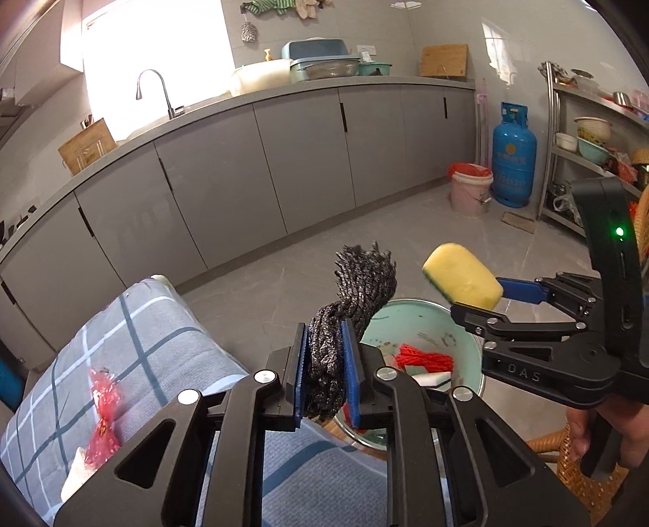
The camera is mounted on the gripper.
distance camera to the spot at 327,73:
96.5 centimetres.
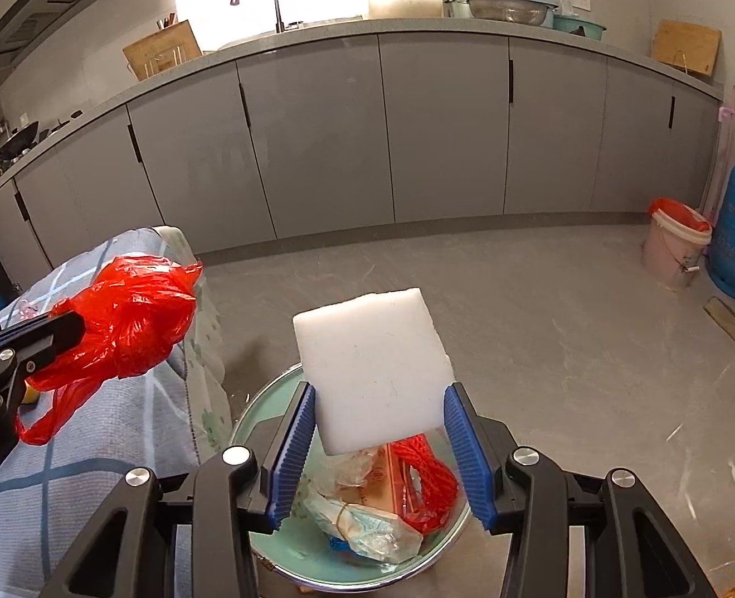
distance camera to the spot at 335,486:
30.6 centimetres.
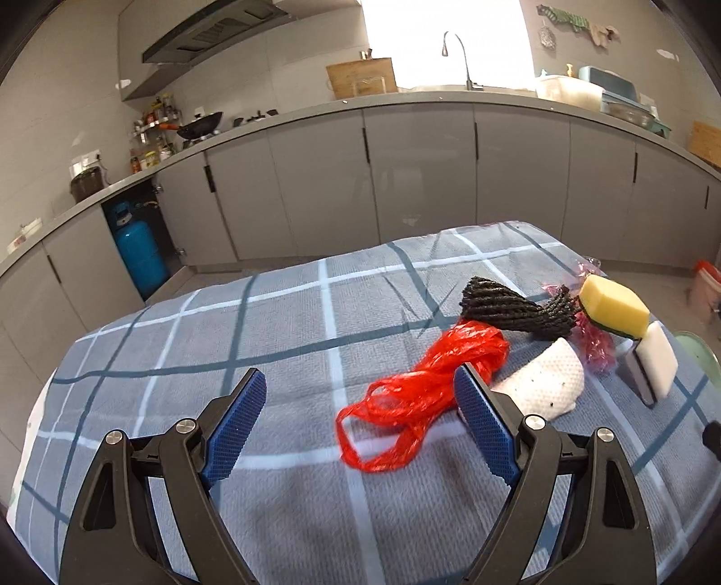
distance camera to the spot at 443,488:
13.4 centimetres.
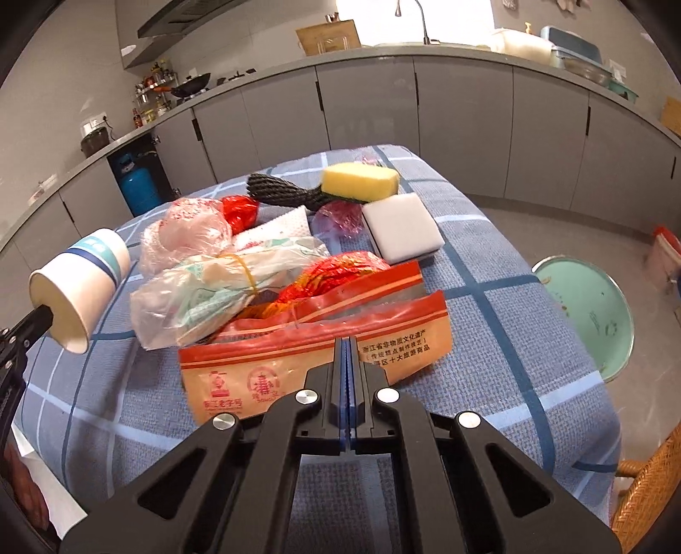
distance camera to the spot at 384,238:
21.0 centimetres.
